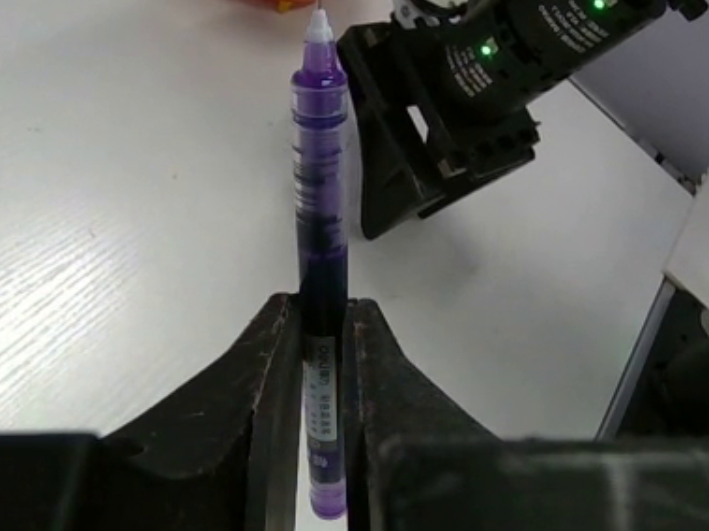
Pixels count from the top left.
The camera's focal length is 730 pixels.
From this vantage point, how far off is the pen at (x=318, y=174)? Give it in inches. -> Approximately 5.0 in.
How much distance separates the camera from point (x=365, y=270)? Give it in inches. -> Approximately 17.1 in.
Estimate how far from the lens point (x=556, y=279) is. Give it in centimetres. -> Approximately 50.9 cm.
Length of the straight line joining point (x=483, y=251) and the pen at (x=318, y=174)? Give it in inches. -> Approximately 14.7 in.
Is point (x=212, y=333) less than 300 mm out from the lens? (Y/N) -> N.
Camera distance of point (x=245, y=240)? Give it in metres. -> Approximately 0.404 m.
